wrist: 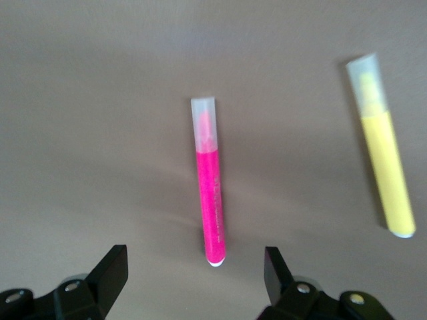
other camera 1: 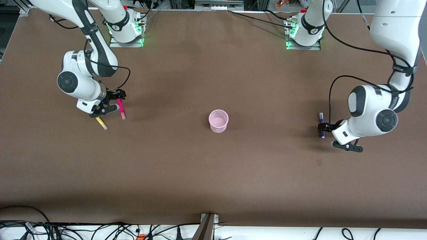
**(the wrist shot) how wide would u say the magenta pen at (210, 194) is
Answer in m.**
0.017

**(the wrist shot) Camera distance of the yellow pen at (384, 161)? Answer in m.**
0.170

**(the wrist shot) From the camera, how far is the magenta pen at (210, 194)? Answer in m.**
0.186

